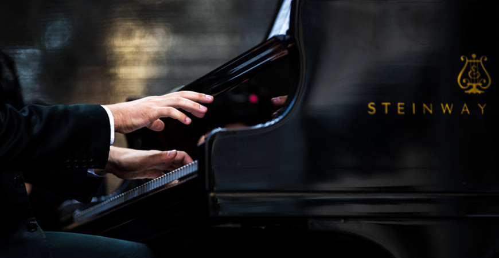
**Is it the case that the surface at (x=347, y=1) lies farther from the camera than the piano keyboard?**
no

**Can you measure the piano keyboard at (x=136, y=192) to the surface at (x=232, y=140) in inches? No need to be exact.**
roughly 14 in

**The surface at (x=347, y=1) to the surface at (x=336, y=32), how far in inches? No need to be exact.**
roughly 2 in

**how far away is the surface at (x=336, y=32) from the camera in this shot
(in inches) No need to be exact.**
roughly 38 in

